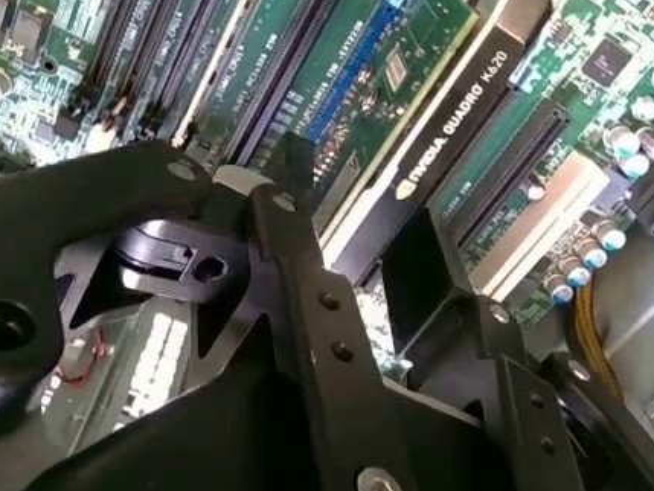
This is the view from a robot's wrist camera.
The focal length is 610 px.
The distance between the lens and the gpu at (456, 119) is 12.1 centimeters.
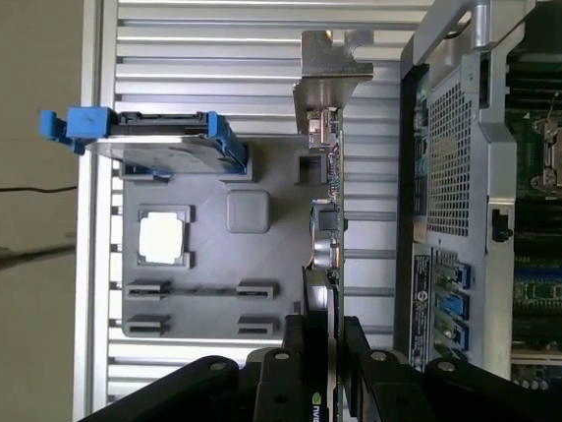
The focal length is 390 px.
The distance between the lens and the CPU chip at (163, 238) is 38.8 centimeters.
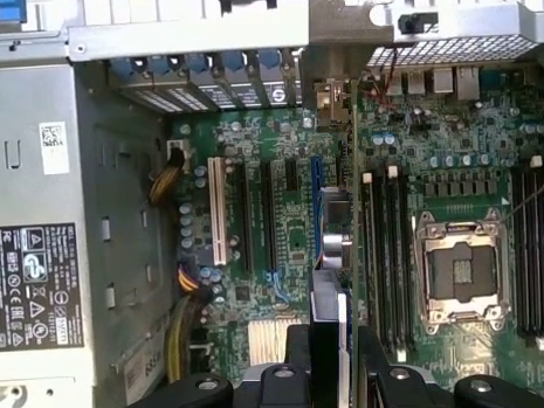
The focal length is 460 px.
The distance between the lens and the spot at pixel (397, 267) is 37.3 centimeters.
